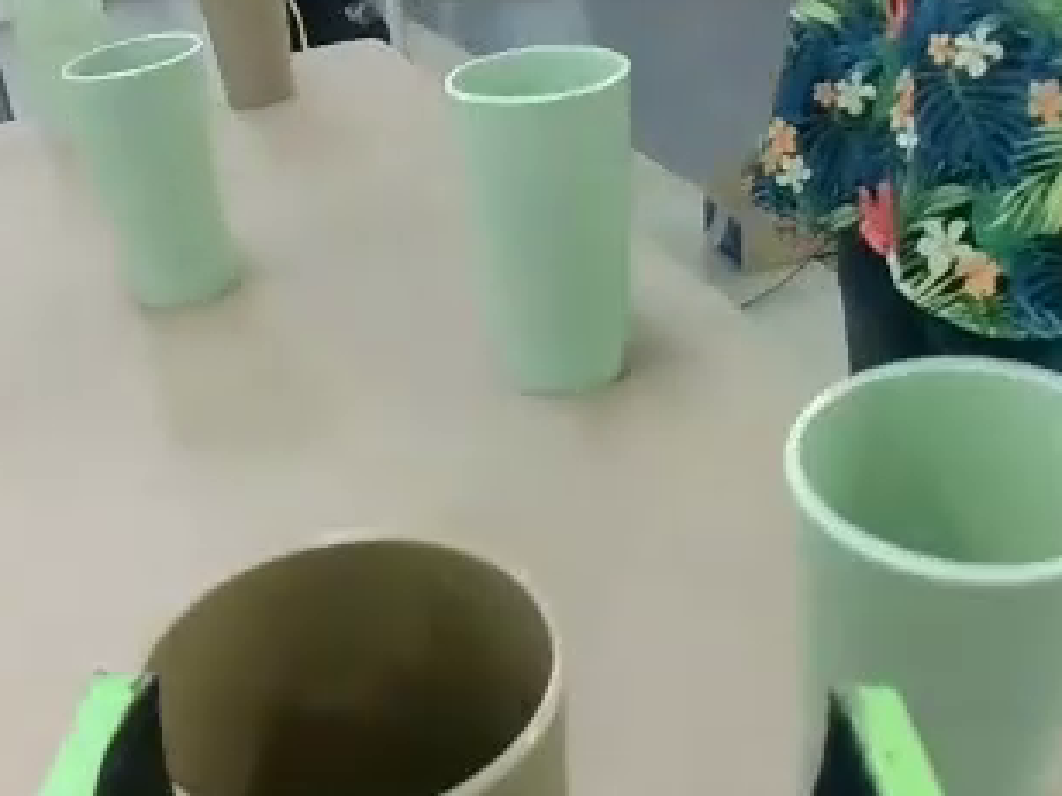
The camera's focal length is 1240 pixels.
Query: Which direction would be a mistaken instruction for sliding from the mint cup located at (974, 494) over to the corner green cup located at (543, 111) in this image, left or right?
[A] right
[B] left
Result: [A] right
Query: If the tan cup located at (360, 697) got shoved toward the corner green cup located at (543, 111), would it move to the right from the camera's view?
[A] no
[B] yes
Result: [B] yes
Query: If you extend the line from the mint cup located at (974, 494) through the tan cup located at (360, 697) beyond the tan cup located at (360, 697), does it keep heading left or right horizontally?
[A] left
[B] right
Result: [A] left
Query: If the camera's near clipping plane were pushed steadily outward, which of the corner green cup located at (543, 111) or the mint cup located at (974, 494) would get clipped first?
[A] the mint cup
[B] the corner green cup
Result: [A] the mint cup
